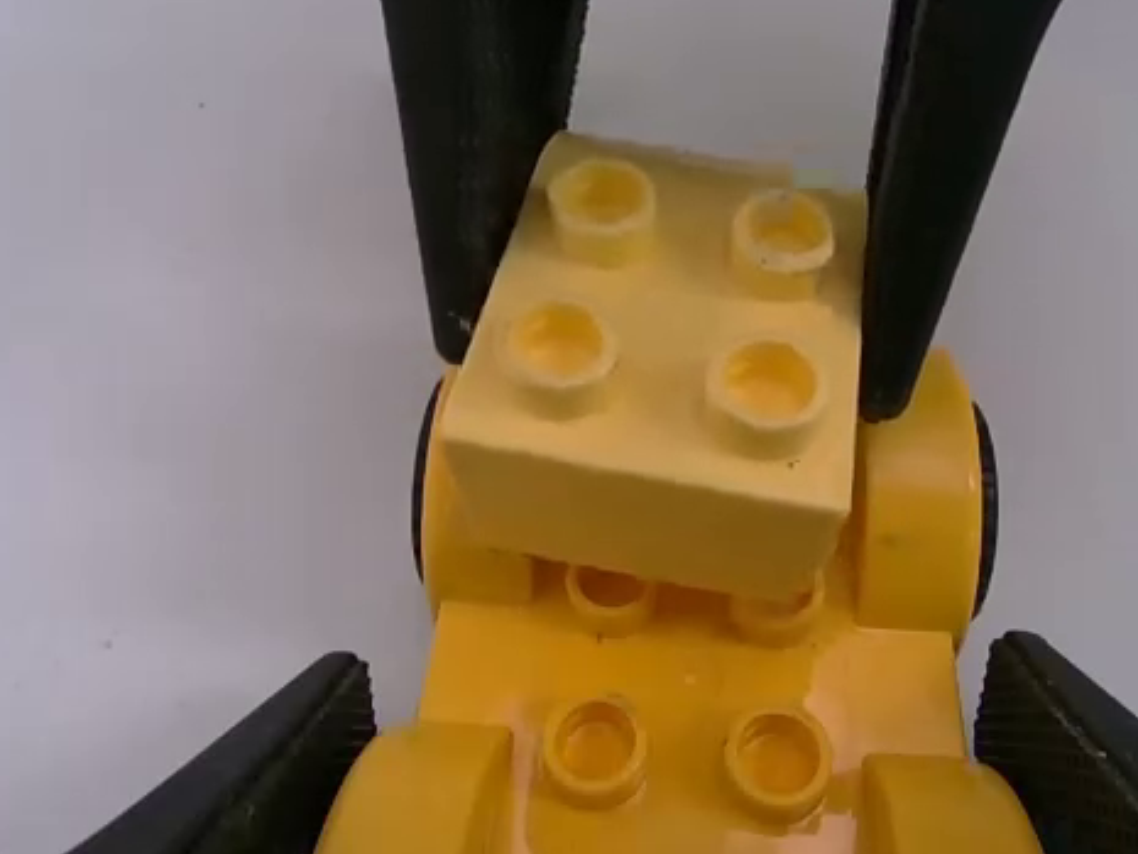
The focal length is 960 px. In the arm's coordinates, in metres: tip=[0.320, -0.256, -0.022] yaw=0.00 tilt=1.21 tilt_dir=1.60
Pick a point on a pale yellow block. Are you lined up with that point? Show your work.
Pale yellow block: pixel (661, 348)
Spot straight below the gripper: (662, 701)
Gap right in the image ≈ 0.002 m
Gap up in the image ≈ 0.015 m
Image right, in the arm's axes = (cos(yaw), sin(yaw)) = (cos(0.00), sin(0.00)) = (1.000, 0.000)
Image up, in the arm's axes = (-sin(yaw), cos(yaw)) = (0.000, 1.000)
Move = gap right × image right + gap up × image up = 0.002 × (1.000, 0.000) + 0.015 × (0.000, 1.000) = (0.002, 0.015) m
Target = tip + move = (0.320, -0.256) + (0.002, 0.015) = (0.322, -0.241) m
Length of the move = √(0.002² + 0.015²) = 0.015 m
Lined up (within 0.02 m)? 0.015 < 0.02, so yes
